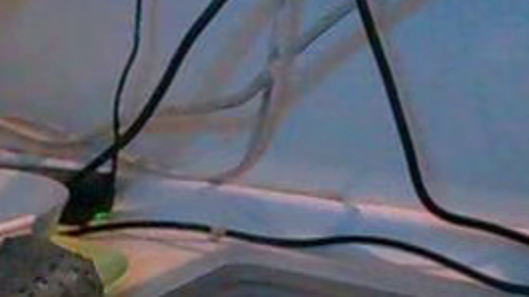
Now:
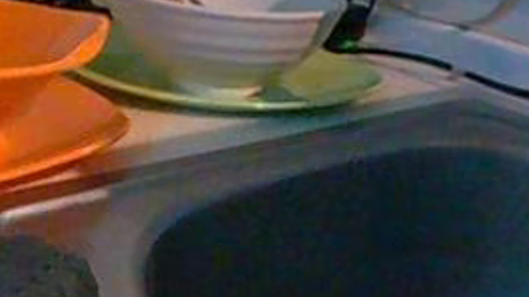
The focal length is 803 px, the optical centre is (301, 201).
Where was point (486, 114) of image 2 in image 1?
[251, 280]
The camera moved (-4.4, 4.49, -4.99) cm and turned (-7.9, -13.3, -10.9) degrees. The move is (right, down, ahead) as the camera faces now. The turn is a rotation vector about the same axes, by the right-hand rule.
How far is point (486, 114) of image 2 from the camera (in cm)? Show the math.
In image 1: (251, 280)
Lens distortion: small
Without the rotation = (251, 280) rotated by (7.9, 13.3, 10.9) degrees = (434, 176)
Disparity in y = 176 − 114 = 62 px
Pixels from centre = 176 − 201 = -25 px
Depth = (focal length × move down − pixels from centre × move ahead) ÷ disparity = (803 × 4.49 − (-25) × (-4.99)) ÷ 62 = (3605.47 − 124.75) ÷ 62 = 3480.72 ÷ 62 = 56.1 cm
